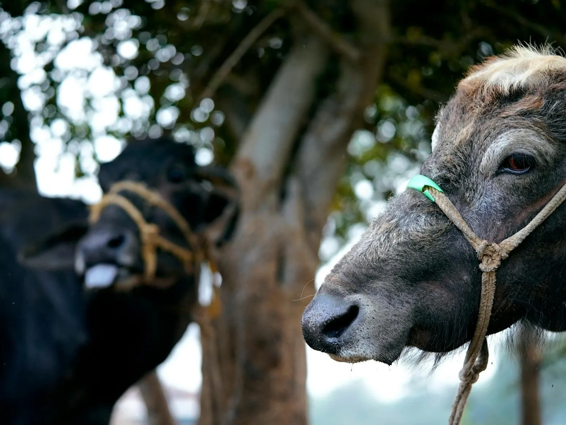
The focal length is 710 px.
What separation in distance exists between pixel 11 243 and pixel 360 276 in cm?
357

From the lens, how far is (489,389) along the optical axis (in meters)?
16.8

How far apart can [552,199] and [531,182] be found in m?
0.08

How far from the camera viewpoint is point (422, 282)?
2.23 meters

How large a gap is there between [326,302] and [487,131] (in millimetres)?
805

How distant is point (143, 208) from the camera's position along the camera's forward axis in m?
4.74

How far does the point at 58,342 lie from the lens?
4.72 metres

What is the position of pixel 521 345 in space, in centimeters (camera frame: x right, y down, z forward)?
(86, 48, 257)

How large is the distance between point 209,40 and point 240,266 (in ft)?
6.30

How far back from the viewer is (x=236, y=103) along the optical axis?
21.2ft

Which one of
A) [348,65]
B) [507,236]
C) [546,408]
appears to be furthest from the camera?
[546,408]

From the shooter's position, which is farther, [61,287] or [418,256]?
[61,287]

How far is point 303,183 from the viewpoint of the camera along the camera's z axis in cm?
585

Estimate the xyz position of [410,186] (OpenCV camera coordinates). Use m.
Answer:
(0.43, -0.09, 2.40)

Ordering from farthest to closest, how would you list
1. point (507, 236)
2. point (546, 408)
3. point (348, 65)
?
point (546, 408) > point (348, 65) > point (507, 236)

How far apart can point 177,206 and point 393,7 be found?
7.57 ft

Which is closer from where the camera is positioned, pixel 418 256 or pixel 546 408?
pixel 418 256

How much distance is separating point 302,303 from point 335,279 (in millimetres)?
3315

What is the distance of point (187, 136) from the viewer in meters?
7.89

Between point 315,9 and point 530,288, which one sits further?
point 315,9

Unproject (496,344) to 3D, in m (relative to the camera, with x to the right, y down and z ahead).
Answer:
(0.78, 0.48, 2.61)

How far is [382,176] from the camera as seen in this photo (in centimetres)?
927

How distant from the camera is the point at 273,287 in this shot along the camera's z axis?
540cm
